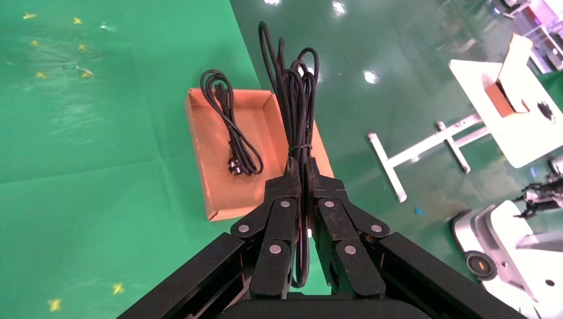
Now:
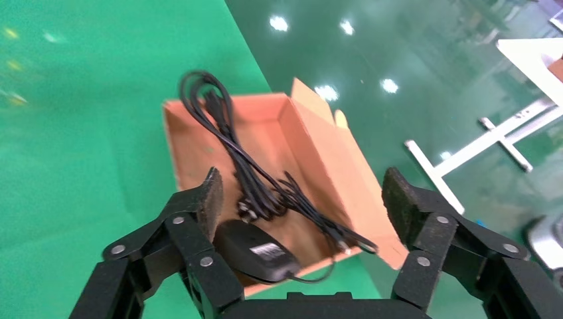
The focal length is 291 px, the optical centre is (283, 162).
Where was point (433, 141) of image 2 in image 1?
[393, 136]
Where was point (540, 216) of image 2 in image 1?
[467, 210]
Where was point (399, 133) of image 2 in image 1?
[364, 126]
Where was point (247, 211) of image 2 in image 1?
[234, 167]
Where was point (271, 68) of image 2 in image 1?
[260, 50]
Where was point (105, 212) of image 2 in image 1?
[146, 157]
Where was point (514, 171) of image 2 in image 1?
[455, 170]
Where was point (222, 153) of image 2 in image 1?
[221, 127]
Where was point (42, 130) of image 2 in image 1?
[104, 96]
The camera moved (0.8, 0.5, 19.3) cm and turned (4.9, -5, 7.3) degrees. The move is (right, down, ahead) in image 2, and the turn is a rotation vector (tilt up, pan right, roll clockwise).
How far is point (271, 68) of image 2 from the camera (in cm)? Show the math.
In image 1: (260, 50)
Lens distortion: small
With the camera's turn undone = (260, 50) rotated by (-4.9, 5, -7.3) degrees = (274, 80)
Disparity in y = 80 − 68 = 12 px
Pixels from centre = 80 − 162 = -82 px
Depth = (focal length × move down − pixels from centre × move ahead) ÷ disparity = (291 × 0.5 − (-82) × 19.3) ÷ 12 = (145.5 − (-1582.6)) ÷ 12 = 1728.1 ÷ 12 = 144.0 cm
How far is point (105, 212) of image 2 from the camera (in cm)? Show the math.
In image 1: (146, 157)
Lens distortion: small
With the camera's turn undone = (146, 157) rotated by (-4.9, 5, -7.3) degrees = (177, 197)
Disparity in x = 177 − 105 = 72 px
Pixels from centre = 177 − 283 = -106 px
Depth = (focal length × move right − pixels from centre × move ahead) ÷ disparity = (291 × 0.8 − (-106) × 19.3) ÷ 72 = (232.8 − (-2045.8)) ÷ 72 = 2278.6 ÷ 72 = 31.6 cm
